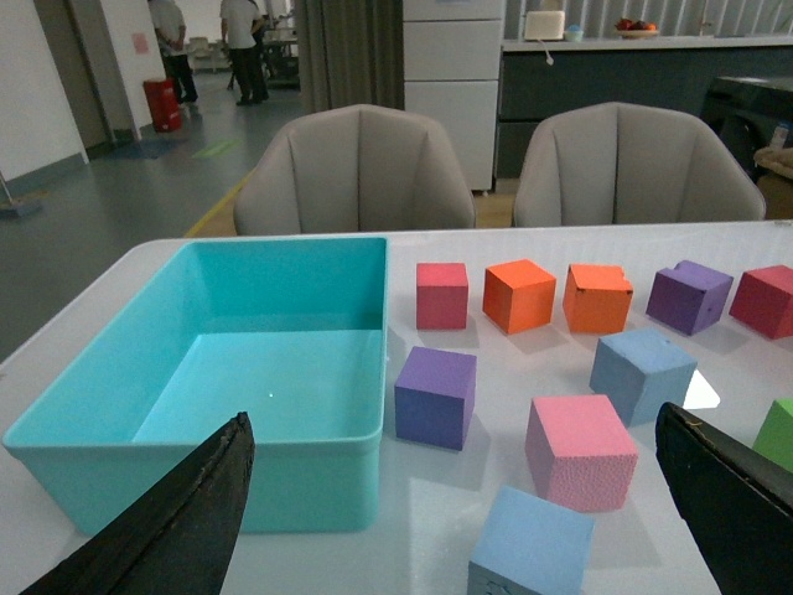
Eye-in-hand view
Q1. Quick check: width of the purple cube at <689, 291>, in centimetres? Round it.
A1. 8 cm

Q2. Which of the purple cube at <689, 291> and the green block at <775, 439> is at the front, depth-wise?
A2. The green block

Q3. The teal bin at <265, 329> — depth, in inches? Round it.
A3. 24 in

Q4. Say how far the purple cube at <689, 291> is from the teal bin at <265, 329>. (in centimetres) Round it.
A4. 49 cm

